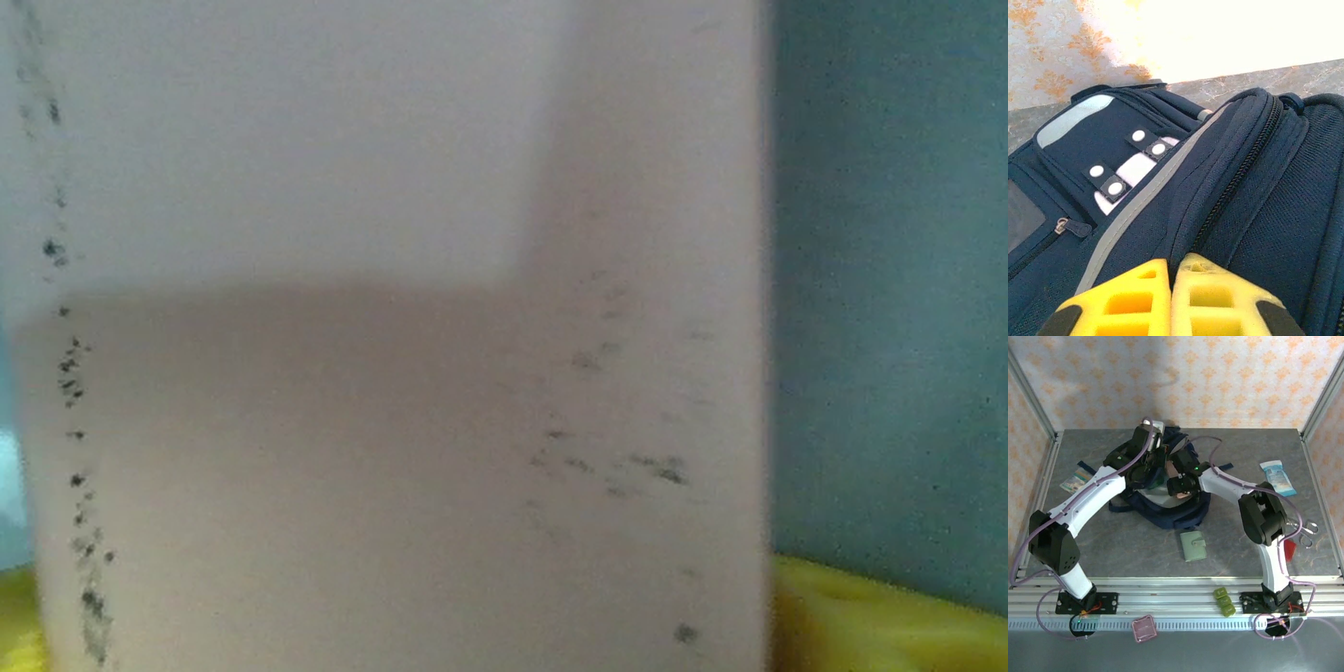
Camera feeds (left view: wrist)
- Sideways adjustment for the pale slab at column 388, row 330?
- 0.4 centimeters left
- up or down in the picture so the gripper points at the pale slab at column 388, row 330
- Up
